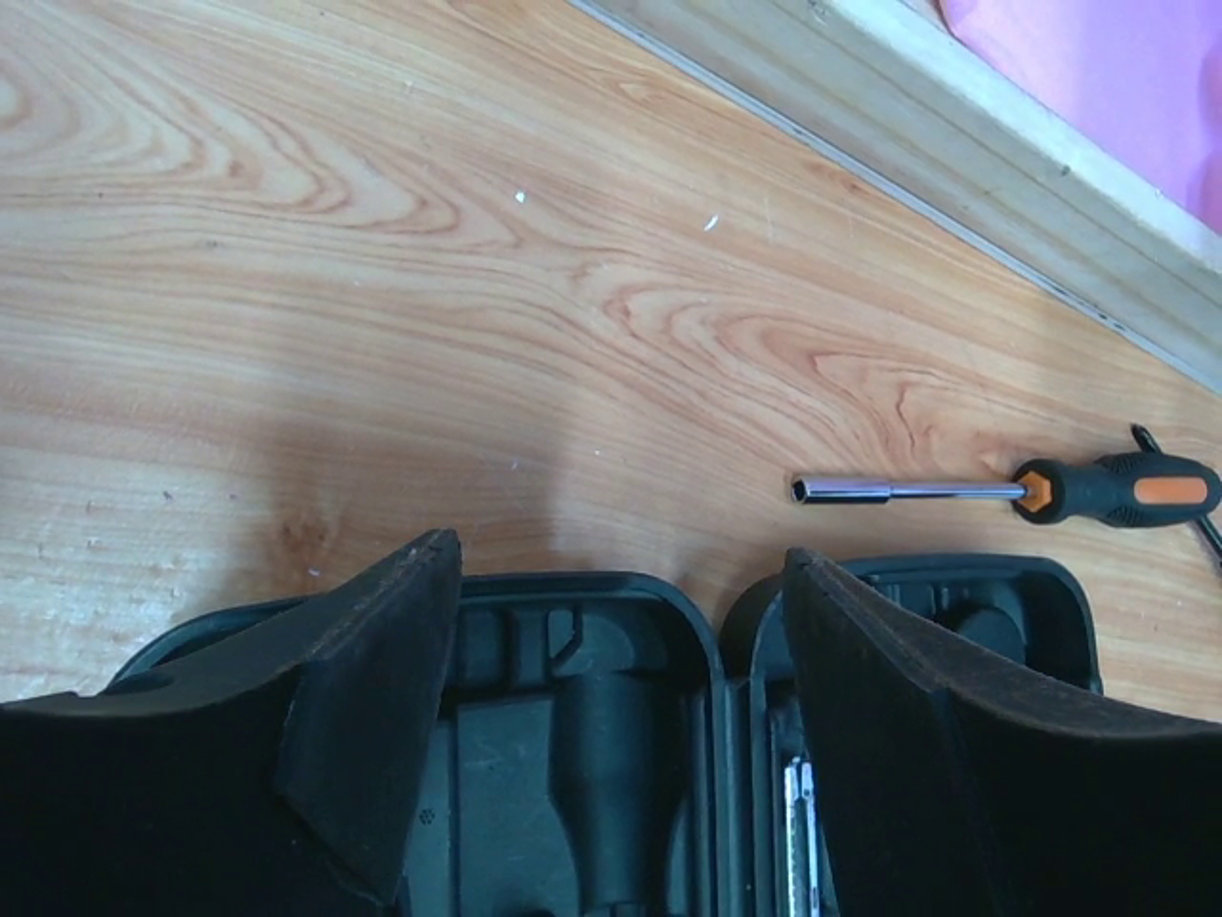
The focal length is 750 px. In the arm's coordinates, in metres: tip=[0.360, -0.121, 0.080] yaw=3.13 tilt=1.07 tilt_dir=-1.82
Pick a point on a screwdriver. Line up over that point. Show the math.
Screwdriver: at (1131, 488)
Where the gripper would land: (525, 561)
Error right in the picture ~ 0.227 m
Error up in the picture ~ 0.035 m
Picture right, in the arm's axes = (cos(yaw), sin(yaw)) = (cos(3.13), sin(3.13)) = (-1.000, 0.012)
Picture up, in the arm's axes = (-sin(yaw), cos(yaw)) = (-0.012, -1.000)
Move = error right * picture right + error up * picture up = 0.227 * (-1.000, 0.012) + 0.035 * (-0.012, -1.000) = (-0.227, -0.032) m
Goal = tip + move = (0.360, -0.121) + (-0.227, -0.032) = (0.133, -0.153) m
Length of the move = sqrt((-0.227)**2 + (-0.032)**2) = 0.229 m
Lined up before moving (within 0.02 m)? 0.229 >= 0.02, so no
